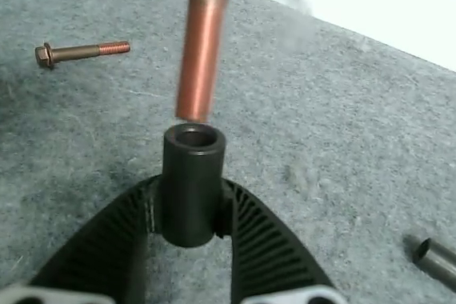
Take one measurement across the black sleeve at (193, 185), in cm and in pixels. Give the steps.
True size ≈ 1.9 cm
Endpoints: (160, 181), (222, 189)
Size in the image = √((222 − 160)² + (189 − 181)²) = 63 px
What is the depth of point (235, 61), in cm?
33.5
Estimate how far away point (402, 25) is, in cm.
39.2
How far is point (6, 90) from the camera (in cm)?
25.7
